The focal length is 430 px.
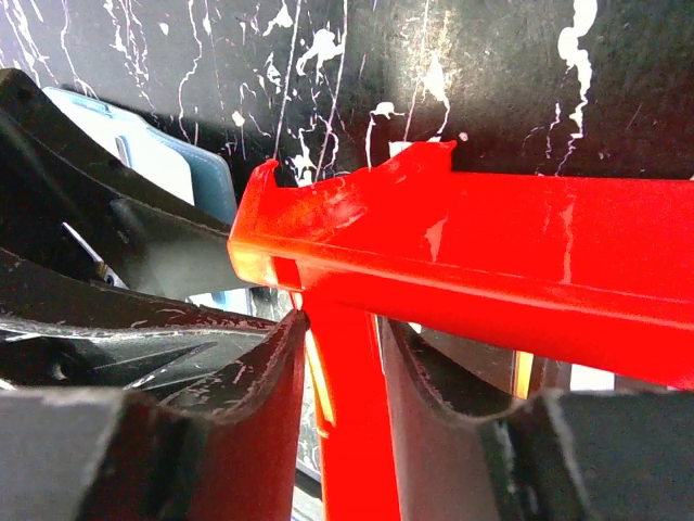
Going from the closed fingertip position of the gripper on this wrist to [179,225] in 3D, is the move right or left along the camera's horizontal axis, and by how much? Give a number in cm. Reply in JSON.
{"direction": "left", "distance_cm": 6.2}

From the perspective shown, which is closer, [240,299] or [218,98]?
[218,98]

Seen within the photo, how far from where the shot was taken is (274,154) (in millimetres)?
179

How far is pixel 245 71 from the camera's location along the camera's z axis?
0.166 m

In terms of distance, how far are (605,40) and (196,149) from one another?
152 millimetres

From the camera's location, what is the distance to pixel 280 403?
0.085 metres

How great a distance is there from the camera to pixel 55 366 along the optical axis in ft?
0.429

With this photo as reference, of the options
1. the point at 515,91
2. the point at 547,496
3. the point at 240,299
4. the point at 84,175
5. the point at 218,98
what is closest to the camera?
the point at 547,496

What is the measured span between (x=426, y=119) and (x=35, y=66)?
252mm

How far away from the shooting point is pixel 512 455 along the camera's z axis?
0.040 meters

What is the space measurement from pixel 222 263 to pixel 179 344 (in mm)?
43

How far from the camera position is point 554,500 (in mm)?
33

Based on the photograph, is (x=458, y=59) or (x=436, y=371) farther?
(x=458, y=59)

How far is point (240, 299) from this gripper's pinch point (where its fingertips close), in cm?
10.9

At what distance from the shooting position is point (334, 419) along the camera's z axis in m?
0.170

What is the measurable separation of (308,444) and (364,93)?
0.806 ft

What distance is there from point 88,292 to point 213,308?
3.8 cm

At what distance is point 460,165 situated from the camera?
137 mm

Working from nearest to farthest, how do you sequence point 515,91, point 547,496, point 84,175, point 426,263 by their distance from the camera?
point 547,496 → point 426,263 → point 515,91 → point 84,175

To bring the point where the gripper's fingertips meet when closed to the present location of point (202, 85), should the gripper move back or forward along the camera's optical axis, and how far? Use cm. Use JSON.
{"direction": "forward", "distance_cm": 3.3}

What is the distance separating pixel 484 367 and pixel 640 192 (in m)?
0.087

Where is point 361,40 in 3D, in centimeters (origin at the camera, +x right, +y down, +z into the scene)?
(0.3, -7.1, 13.4)

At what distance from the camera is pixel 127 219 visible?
0.504 feet

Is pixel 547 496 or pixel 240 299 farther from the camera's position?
pixel 240 299

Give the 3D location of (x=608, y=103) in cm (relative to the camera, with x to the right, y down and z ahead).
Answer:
(6.6, -4.1, 10.7)

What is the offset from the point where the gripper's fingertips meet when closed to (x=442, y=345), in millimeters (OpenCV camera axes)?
(39, 13, 21)

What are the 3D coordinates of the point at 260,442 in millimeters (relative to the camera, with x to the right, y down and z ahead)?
(-14, 28, 67)
